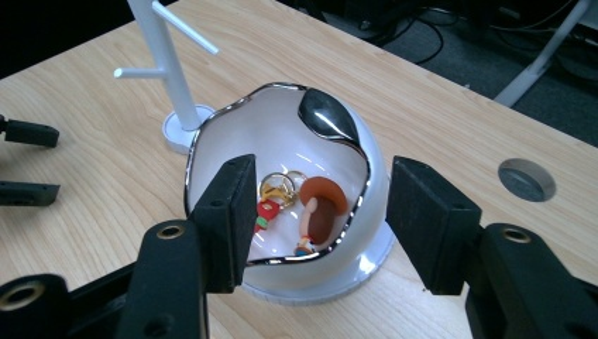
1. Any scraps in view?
no
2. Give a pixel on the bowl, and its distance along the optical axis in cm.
(282, 133), 24.1 centimeters
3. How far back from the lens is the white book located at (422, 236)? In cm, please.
not visible
